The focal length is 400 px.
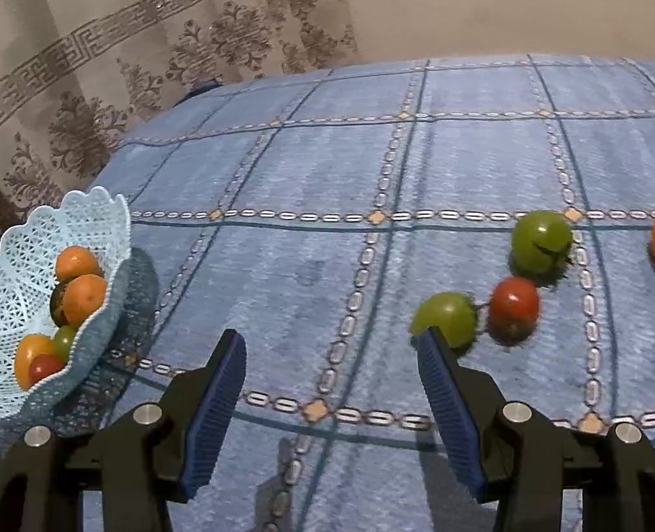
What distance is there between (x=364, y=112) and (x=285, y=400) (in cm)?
27.1

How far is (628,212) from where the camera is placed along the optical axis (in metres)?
0.190

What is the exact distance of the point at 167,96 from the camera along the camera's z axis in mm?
579

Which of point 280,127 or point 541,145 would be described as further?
point 280,127

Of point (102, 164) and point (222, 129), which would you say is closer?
point (222, 129)

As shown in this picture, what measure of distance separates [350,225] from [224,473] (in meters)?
0.165

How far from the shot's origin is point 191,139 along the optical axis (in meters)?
0.401

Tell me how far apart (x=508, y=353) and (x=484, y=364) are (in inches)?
0.49

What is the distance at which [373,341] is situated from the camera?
194 millimetres

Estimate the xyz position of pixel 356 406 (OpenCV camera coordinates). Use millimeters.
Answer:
(13, 65, 173)

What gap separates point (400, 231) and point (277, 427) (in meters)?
0.133

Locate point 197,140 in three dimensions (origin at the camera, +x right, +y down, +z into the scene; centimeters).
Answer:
(-14.0, -13.2, 39.3)

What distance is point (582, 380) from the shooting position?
0.477 ft

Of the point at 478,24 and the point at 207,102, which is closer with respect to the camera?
the point at 207,102

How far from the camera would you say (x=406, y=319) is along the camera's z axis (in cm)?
19.7

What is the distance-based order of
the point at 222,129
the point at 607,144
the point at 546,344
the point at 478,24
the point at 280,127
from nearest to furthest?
the point at 546,344
the point at 607,144
the point at 280,127
the point at 222,129
the point at 478,24

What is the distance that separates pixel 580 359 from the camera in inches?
5.99

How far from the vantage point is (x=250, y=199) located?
0.294m

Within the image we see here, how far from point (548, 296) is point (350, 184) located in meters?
0.159

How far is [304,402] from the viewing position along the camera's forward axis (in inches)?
7.12

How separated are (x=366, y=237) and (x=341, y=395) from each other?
0.336 feet

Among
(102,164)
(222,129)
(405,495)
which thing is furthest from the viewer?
(102,164)

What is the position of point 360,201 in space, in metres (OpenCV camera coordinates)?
(0.022, -0.044, 0.266)
